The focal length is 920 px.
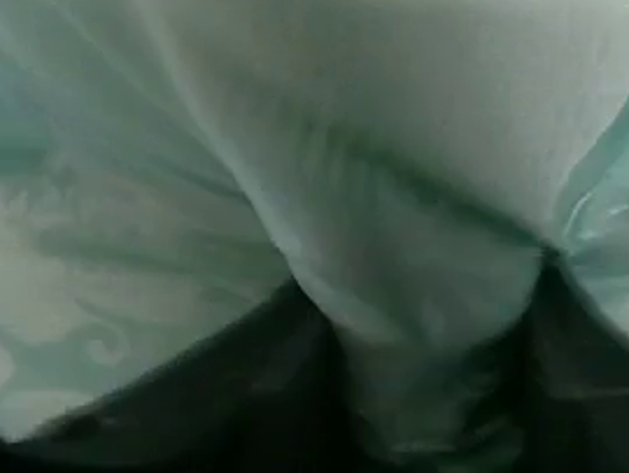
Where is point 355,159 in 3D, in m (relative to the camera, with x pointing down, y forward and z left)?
(-0.010, 0.119, -0.005)

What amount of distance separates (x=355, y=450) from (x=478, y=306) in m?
0.025

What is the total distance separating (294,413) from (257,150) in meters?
0.043

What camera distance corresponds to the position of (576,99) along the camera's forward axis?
0.119m

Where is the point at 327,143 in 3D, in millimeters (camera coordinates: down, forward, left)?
(-12, 119, -2)

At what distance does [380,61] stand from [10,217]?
65 millimetres

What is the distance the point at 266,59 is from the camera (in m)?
0.122

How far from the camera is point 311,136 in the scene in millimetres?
120

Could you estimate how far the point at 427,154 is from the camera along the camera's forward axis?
0.119 meters

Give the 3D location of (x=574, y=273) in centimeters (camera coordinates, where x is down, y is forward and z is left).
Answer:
(0.5, 12.5, -3.6)

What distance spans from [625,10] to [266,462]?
76 millimetres

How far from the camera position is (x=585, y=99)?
11.9cm

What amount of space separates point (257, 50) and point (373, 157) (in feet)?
0.069

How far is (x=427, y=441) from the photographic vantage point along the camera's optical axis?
0.118 meters

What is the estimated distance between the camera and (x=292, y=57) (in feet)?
0.396

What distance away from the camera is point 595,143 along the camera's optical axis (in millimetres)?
120

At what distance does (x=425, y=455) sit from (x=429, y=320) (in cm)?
1.8

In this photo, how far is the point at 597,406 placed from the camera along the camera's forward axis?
3.13 inches
